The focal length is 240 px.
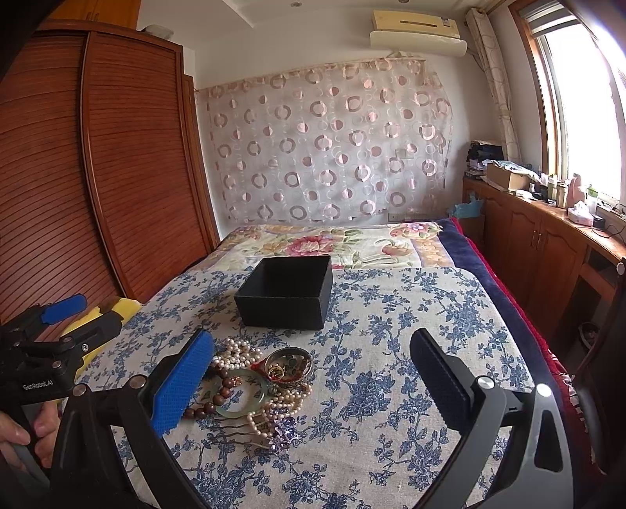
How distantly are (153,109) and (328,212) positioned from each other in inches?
67.92

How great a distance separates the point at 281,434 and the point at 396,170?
7.127 feet

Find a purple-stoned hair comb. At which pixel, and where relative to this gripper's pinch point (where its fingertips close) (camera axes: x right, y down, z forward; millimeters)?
(273, 428), offset (-38, 125, 66)

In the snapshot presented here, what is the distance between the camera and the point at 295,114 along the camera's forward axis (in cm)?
185.0

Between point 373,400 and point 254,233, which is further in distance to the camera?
point 254,233

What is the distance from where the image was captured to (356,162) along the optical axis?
6.521ft

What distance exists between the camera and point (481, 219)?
60.15 inches

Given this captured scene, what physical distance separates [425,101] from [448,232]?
1.306m

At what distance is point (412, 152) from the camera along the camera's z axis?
6.006 ft

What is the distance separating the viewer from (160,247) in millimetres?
1051

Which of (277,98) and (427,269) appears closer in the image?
(427,269)

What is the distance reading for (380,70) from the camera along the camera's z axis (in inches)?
60.39

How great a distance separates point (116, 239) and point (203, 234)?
679 millimetres

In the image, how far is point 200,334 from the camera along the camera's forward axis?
0.327ft

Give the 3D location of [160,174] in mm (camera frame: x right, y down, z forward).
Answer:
(-791, -471, 1018)

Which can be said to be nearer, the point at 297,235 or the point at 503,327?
the point at 503,327

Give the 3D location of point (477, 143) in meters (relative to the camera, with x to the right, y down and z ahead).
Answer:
(1.450, -1.054, 1.533)

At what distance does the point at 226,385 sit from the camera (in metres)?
0.248
